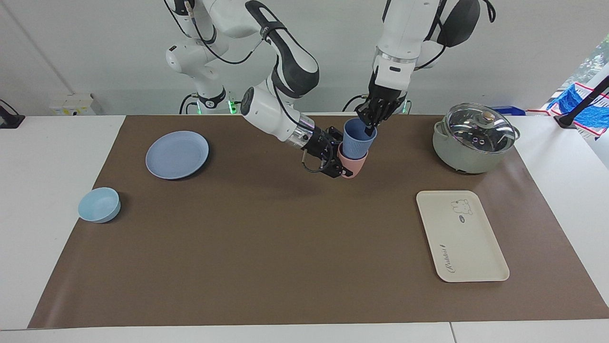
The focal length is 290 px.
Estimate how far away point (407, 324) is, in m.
0.786
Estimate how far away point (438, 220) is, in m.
0.963
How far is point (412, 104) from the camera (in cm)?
208.1
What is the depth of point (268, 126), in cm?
69.2
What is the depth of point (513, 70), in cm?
185.6
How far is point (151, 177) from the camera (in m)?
1.045
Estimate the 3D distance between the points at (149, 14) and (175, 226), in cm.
117.3
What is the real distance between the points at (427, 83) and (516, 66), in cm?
54.3
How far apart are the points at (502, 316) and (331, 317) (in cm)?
47.3
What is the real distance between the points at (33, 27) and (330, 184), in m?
1.739
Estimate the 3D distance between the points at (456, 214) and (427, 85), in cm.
122.9
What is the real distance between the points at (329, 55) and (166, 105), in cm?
112.3
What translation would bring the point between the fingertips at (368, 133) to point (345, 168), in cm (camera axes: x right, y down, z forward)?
-5.7, 9.0, 3.2
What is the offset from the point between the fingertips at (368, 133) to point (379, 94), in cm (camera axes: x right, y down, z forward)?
-0.1, -7.0, -12.1
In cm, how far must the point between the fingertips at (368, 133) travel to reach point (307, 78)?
21.8
